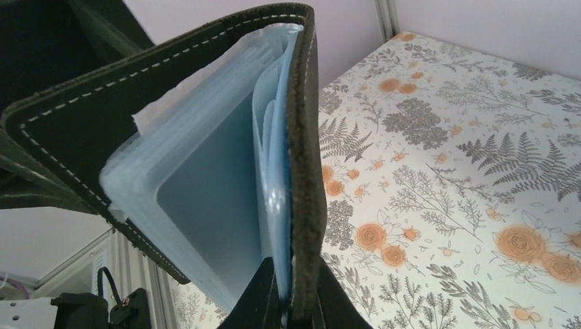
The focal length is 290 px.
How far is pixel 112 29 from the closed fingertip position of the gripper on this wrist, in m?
0.132

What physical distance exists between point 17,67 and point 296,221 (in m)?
0.152

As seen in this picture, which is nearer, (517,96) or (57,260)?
(517,96)

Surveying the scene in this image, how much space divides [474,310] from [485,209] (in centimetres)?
12.7

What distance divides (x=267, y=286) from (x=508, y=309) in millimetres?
353

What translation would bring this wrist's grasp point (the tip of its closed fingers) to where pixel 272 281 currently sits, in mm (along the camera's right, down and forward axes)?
(-7, -5, -20)

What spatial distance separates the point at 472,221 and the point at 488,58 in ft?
1.088

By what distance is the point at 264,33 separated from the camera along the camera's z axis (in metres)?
0.080

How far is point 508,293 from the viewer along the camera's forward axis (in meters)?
0.315

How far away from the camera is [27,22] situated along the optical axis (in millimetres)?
126

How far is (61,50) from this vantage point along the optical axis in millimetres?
140

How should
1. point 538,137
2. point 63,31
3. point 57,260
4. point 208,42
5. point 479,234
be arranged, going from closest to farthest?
point 208,42 < point 63,31 < point 479,234 < point 538,137 < point 57,260

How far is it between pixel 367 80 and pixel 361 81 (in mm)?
13

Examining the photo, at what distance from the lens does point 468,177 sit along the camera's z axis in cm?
41.0

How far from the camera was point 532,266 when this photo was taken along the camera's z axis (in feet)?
1.052

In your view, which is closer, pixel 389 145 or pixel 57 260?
pixel 389 145

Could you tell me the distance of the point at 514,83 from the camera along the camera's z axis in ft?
1.549

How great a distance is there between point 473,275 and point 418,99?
322mm

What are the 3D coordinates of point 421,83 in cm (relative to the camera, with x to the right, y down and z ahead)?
(24.7, -16.0, 55.7)

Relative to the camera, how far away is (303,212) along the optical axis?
62 millimetres

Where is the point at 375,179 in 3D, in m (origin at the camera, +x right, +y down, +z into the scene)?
(0.133, 0.019, 0.471)

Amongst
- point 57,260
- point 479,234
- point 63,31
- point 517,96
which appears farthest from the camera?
point 57,260

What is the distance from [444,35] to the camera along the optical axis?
59.6 cm

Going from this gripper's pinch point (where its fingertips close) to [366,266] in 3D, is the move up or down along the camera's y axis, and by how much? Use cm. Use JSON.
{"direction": "down", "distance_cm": 10.0}

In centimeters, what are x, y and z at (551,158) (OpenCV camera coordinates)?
(34.0, -1.1, 38.0)

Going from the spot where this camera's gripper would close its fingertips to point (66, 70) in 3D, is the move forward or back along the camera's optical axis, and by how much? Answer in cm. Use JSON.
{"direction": "forward", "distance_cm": 5.0}
